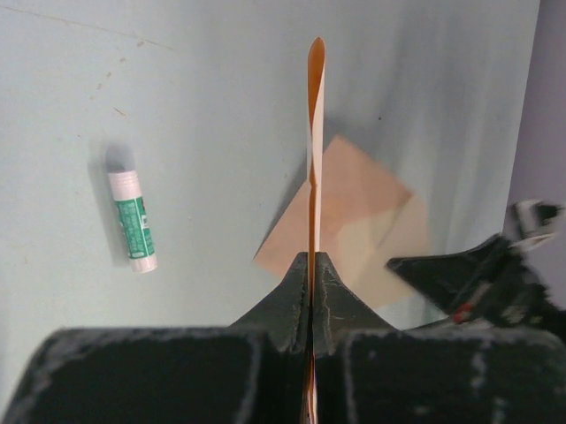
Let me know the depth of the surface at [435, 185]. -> 578 mm
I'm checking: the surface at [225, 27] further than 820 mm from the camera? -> nope
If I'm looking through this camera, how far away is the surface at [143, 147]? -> 315 mm
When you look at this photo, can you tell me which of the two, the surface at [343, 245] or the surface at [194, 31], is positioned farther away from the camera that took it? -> the surface at [343, 245]
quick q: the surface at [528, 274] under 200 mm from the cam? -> nope
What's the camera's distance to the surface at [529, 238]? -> 364 mm
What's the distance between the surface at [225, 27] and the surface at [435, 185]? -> 393 mm
